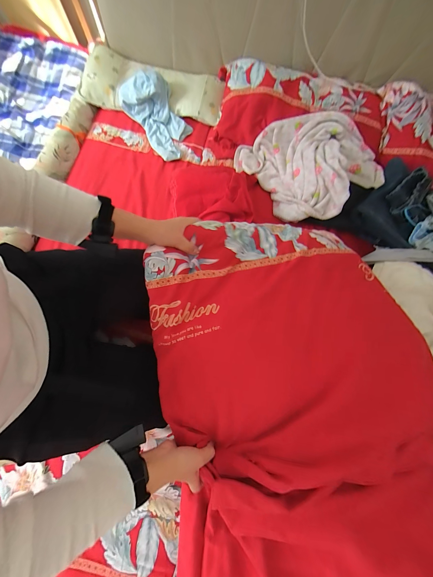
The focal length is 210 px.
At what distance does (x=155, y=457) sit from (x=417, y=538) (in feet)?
1.562

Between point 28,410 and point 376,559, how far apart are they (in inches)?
25.43

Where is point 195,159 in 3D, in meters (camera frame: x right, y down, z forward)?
(-0.082, -0.502, 0.820)

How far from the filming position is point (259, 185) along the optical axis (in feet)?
2.540

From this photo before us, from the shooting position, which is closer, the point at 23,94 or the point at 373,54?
the point at 373,54

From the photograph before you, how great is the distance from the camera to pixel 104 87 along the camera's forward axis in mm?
826

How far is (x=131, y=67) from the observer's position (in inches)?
31.59

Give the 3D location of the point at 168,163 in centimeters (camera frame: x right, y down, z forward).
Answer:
(-18.3, -47.2, 79.3)

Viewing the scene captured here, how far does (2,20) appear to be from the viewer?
929mm

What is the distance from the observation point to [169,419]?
0.403 meters

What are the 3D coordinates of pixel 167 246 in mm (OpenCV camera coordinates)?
(-103, -89, 442)

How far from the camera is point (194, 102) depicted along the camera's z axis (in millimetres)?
847

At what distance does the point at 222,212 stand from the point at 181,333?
0.394 meters

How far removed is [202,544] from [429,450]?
46.0cm

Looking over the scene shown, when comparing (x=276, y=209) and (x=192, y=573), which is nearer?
(x=192, y=573)

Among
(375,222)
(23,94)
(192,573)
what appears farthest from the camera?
(23,94)

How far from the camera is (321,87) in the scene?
2.395 feet

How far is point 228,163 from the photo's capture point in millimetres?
817

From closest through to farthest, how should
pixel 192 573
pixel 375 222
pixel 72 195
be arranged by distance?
pixel 72 195 → pixel 192 573 → pixel 375 222

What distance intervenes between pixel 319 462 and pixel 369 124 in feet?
3.300

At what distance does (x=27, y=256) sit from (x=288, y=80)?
0.957m

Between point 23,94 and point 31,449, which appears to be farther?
point 23,94

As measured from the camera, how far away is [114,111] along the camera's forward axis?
0.820 meters
